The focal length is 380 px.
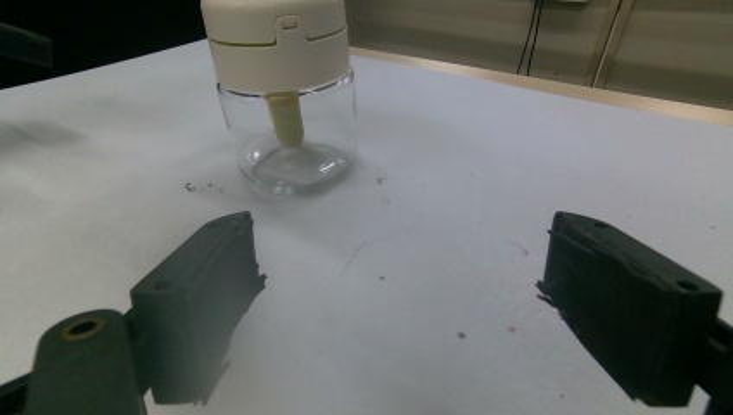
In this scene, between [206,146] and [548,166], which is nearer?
[548,166]

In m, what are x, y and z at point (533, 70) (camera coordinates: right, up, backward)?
(0.627, 0.513, -1.400)

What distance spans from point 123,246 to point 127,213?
0.109ft

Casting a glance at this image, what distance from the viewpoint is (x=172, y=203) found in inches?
9.59

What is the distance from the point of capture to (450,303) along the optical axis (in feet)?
0.57

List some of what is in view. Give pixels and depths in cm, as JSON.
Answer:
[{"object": "jar", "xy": [286, 95], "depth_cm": 20.5}]

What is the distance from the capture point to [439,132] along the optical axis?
31.0 centimetres

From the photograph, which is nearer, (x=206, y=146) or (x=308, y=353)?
(x=308, y=353)

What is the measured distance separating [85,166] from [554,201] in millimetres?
337

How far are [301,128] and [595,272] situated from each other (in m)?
0.18

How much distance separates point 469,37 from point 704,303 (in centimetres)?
156.6

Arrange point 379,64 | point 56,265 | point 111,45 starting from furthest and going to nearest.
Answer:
point 111,45, point 379,64, point 56,265

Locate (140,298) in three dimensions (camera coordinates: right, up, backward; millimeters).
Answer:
(-38, -15, -63)

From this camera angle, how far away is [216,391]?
144 millimetres

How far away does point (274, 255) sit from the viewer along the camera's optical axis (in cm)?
20.3

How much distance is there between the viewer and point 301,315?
6.74 inches

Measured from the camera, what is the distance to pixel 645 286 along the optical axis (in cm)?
6.7

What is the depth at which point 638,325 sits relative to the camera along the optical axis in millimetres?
69
